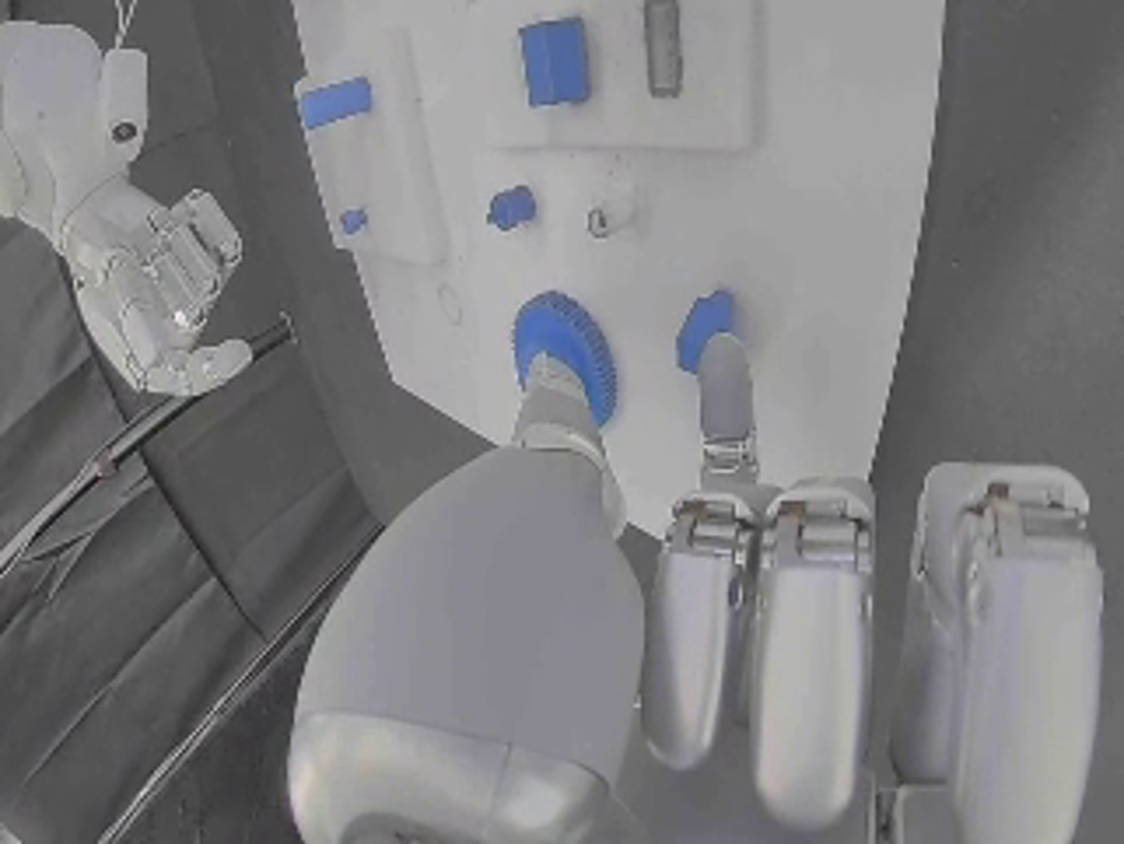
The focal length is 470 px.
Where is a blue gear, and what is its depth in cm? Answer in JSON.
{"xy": [558, 327], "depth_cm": 20.5}
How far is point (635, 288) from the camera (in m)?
0.186
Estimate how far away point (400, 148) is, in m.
0.217
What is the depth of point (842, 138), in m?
0.114
